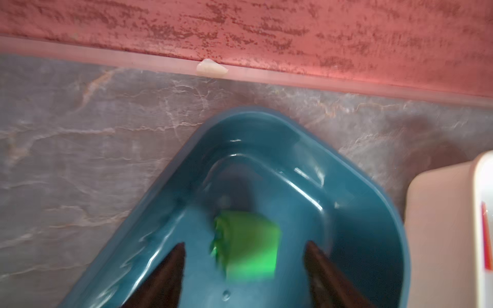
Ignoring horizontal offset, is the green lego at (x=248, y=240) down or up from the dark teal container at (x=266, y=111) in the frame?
Down.
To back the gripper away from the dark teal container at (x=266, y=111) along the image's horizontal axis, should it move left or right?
Left.
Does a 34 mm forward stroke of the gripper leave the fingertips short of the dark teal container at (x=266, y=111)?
Yes.
